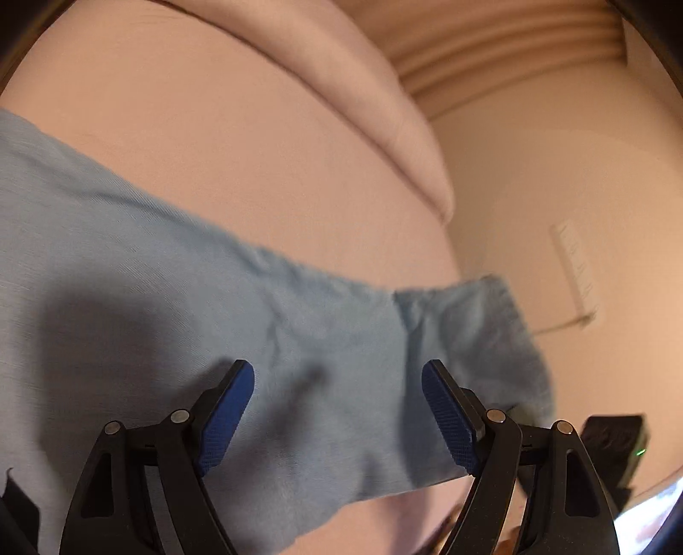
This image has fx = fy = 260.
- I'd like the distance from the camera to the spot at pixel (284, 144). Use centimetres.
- 25.9 centimetres.
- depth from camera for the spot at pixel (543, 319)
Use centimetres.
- 73.3 centimetres.
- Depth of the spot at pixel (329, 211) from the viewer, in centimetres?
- 28.5 centimetres.
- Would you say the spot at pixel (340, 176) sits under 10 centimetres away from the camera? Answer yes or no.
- No.
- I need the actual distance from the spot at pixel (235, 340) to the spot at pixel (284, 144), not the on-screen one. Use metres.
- 0.222 metres.
